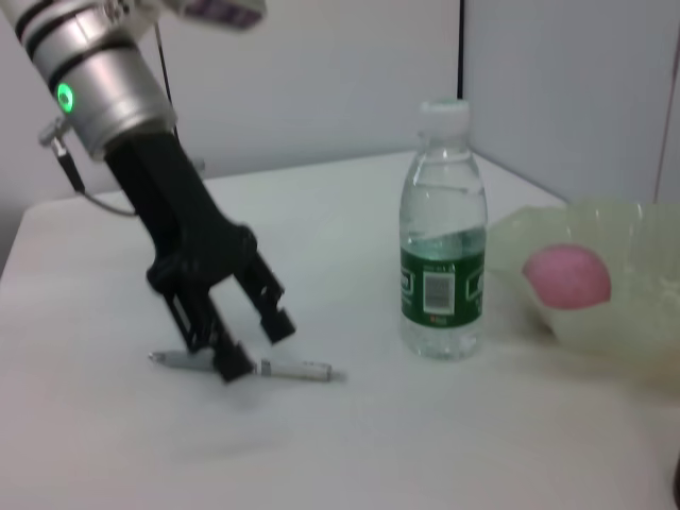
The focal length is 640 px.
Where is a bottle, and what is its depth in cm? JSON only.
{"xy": [442, 215], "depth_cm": 42.2}
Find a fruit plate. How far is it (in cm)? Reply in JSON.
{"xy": [633, 329], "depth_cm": 41.7}
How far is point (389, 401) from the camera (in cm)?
43.4
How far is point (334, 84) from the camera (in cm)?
89.3
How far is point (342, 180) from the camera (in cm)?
85.8
